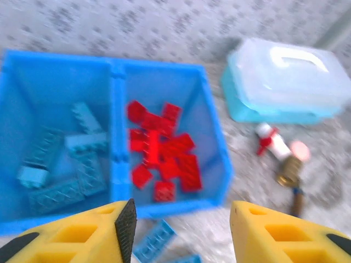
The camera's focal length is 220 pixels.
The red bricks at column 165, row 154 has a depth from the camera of 15in.
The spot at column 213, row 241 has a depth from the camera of 14in.
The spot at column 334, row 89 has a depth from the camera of 18in.
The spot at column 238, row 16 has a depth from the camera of 19in.
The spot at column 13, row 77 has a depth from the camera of 12in.
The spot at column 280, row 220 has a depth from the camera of 3in.
